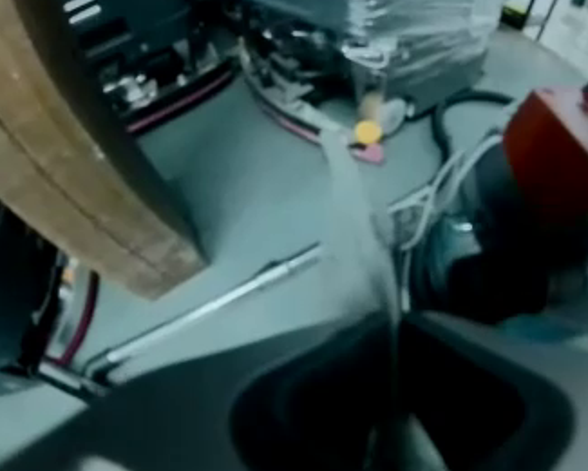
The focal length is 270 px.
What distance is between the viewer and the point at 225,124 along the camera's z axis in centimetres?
79.6

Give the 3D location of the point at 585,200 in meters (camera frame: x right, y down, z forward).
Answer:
(0.185, -0.014, 0.110)

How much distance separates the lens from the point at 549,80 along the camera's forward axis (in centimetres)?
73.8

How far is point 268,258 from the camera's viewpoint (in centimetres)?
58.7

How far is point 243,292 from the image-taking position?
559 millimetres

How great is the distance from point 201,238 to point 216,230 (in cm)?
3.5

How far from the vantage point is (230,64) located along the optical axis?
0.835 metres

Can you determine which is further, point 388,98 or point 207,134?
point 207,134

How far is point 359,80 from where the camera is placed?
0.559 metres

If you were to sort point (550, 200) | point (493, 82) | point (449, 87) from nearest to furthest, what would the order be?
point (550, 200), point (449, 87), point (493, 82)

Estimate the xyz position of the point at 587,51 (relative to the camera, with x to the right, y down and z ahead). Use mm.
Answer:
(2848, -1802, 1261)

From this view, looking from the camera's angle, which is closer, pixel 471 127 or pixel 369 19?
pixel 369 19

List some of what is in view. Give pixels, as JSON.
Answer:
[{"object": "dust bag", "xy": [348, 196]}]

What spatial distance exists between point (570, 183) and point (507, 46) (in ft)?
4.959

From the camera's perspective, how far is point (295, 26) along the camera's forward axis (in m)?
0.512

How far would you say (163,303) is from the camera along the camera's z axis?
1.887 feet

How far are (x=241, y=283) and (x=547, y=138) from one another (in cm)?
54.6

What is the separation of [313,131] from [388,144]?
20.6 centimetres
